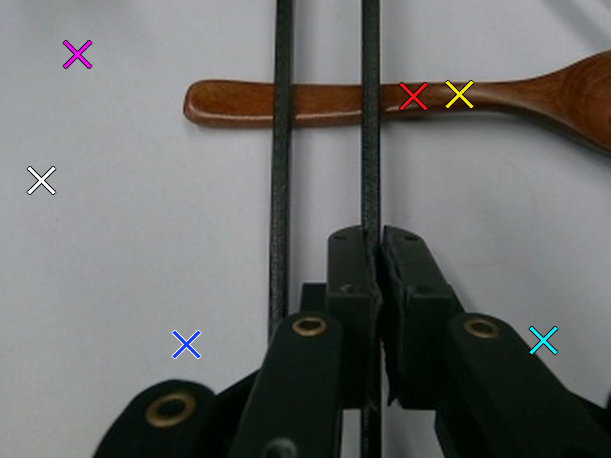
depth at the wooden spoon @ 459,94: 12.2 centimeters
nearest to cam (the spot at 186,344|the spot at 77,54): the spot at 186,344
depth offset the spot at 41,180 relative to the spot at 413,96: 2.2 centimeters
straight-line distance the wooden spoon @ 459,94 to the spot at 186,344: 10.9 centimeters
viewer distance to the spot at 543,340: 10.7 centimeters
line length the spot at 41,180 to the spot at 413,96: 12.8 centimeters
